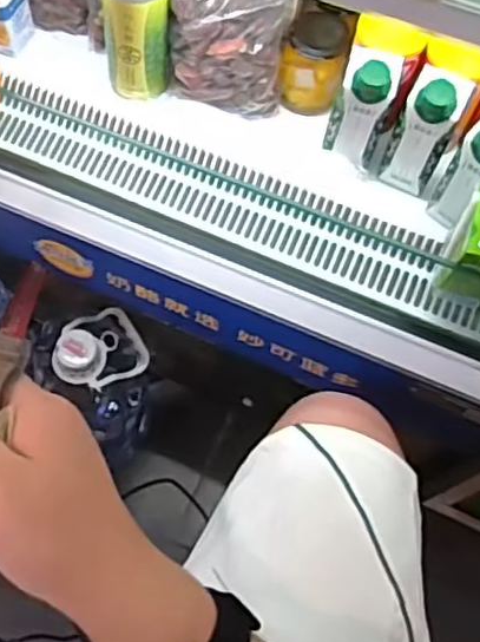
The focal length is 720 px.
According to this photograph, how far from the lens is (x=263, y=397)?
3.436 feet

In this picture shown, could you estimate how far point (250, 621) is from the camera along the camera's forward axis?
1.146 feet

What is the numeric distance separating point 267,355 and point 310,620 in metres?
0.314

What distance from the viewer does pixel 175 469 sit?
1.138 meters

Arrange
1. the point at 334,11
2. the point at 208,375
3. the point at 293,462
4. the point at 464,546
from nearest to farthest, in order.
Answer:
1. the point at 293,462
2. the point at 334,11
3. the point at 208,375
4. the point at 464,546

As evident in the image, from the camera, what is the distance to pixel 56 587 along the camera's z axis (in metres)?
0.306

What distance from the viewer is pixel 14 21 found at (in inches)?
28.87

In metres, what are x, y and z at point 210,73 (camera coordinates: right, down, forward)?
(-0.029, -0.247, 0.702)

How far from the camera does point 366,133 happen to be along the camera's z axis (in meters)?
0.678

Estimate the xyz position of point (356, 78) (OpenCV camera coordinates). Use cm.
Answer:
(10.3, -21.4, 62.7)

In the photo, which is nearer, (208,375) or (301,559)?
(301,559)

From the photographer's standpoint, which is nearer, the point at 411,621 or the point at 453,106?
the point at 411,621

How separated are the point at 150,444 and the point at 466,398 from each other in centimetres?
58.1

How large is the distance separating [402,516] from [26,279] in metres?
0.401

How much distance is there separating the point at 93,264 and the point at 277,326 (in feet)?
0.700

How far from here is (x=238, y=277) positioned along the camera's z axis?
2.527 ft

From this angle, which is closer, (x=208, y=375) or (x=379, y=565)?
(x=379, y=565)

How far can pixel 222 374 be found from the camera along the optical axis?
3.525ft

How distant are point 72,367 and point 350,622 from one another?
46.0 cm

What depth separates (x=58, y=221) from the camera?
0.780 m

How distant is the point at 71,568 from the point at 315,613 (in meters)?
0.259

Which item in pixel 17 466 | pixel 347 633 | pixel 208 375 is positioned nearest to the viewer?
pixel 17 466

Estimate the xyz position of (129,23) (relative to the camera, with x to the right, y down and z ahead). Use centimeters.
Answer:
(-10.4, -27.9, 64.9)
